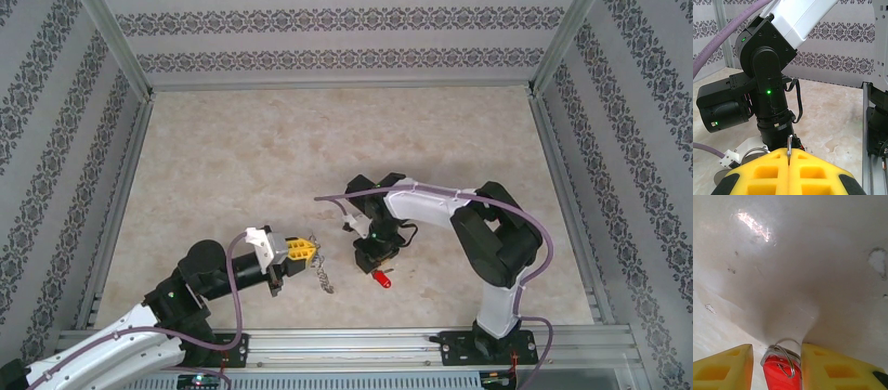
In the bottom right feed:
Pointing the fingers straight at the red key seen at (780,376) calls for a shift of 0.2 centimeters right and 2.1 centimeters down.
